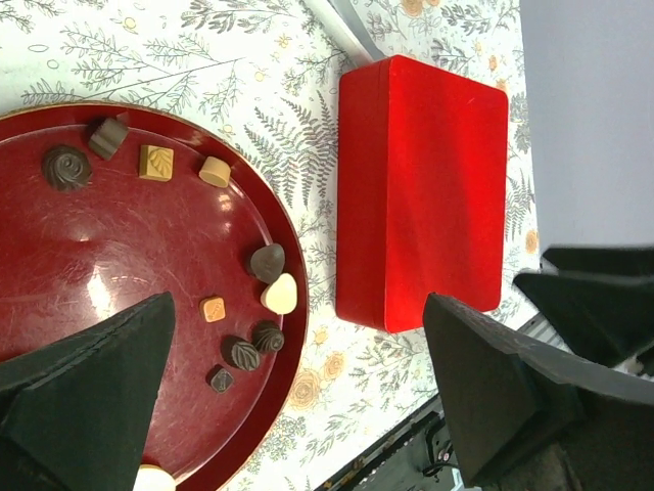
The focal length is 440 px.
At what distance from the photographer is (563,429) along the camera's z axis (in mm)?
72

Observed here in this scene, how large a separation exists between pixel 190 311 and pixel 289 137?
0.175 meters

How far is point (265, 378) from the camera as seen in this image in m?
0.388

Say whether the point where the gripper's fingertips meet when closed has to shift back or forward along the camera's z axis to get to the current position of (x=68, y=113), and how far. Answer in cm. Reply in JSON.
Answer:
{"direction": "forward", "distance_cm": 11.5}

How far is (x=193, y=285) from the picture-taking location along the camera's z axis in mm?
341

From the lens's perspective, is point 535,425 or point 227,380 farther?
point 227,380

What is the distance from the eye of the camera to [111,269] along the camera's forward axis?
30.1cm

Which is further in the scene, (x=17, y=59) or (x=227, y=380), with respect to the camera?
(x=227, y=380)

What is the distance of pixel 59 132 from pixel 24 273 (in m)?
0.093

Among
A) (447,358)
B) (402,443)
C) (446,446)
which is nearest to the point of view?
(447,358)

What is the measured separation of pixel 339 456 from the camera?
461mm

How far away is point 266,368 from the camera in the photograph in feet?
1.274

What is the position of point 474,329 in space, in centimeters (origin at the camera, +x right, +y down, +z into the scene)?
(3.6, 2.1, 10.9)

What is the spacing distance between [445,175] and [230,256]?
22.4 cm

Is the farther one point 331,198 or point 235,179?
point 331,198

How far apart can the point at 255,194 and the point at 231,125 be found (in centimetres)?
6.0

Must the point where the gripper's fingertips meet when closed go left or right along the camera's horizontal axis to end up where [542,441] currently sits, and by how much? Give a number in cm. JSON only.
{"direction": "right", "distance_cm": 4.7}

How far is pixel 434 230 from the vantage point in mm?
430

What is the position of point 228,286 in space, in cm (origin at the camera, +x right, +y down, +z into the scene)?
(-8.2, 3.4, 36.1)

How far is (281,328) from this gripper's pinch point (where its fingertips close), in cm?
25.2

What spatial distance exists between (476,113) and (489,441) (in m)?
0.428

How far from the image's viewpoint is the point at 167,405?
0.333 meters

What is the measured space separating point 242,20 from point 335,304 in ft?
0.885

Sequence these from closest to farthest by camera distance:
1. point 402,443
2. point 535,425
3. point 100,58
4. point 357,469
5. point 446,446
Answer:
point 535,425, point 100,58, point 357,469, point 402,443, point 446,446

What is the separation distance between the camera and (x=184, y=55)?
0.329 metres

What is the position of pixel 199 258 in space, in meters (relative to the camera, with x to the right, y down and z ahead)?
(-0.101, 0.010, 0.343)

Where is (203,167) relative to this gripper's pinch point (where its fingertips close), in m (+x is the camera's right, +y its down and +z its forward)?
(-0.084, -0.079, 0.177)
